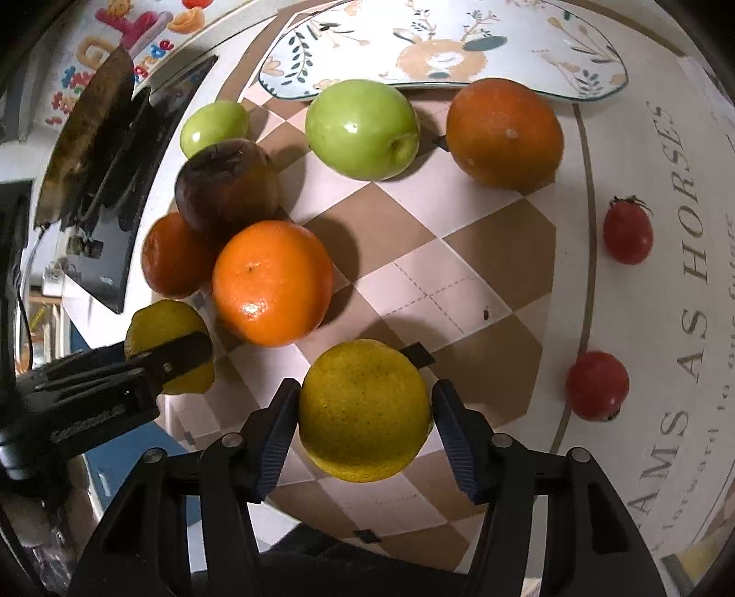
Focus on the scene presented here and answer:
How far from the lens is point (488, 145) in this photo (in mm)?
87

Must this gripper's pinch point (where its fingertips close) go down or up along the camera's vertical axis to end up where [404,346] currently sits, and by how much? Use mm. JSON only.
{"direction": "up", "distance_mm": 20}

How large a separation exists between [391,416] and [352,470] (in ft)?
0.083

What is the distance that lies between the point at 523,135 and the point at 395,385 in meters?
0.103

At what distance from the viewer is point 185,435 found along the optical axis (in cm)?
19.3

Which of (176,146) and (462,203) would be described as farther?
(176,146)

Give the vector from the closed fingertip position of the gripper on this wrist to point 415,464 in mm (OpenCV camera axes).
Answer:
(24, 42, 1)

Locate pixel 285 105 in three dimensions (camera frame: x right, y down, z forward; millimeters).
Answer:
(-65, -165, 177)

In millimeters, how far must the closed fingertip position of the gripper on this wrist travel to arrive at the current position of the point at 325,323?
44

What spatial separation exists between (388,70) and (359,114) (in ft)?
0.307

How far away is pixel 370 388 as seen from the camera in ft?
0.299

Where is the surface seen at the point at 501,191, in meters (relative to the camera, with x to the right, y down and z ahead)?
(0.069, -0.061, 0.123)

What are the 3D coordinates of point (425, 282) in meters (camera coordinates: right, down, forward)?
(0.029, -0.014, 0.135)

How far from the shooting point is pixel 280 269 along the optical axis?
112mm

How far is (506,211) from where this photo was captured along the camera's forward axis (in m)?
0.122

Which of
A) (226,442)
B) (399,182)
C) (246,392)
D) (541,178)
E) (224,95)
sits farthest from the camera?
(224,95)

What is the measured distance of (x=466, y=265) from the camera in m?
0.128

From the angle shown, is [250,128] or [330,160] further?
[250,128]

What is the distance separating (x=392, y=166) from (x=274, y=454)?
0.126 m

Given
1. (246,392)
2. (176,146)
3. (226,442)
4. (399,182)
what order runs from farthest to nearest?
(176,146) → (246,392) → (399,182) → (226,442)

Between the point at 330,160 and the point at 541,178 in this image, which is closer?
the point at 541,178

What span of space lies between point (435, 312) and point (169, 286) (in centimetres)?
16.4

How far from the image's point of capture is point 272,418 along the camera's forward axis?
8.3 centimetres

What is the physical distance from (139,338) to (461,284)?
15.8 cm

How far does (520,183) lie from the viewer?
9.8 centimetres

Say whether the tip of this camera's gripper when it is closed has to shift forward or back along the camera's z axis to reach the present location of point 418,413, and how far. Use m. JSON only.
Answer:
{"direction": "back", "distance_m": 0.036}

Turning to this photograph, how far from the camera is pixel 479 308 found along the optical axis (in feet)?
0.410
